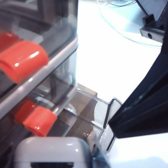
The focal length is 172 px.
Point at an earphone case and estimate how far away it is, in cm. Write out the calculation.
Location: (51, 157)
Endpoints: (13, 155), (90, 155)
Apparent size = 90 - 13 = 77 px
Actual size ≈ 3.8 cm
Depth = focal length · actual size / apparent size = 172 · 3.8 / 77 = 8.5 cm
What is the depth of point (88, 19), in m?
0.548
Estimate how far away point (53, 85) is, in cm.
13.0
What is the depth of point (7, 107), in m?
0.090
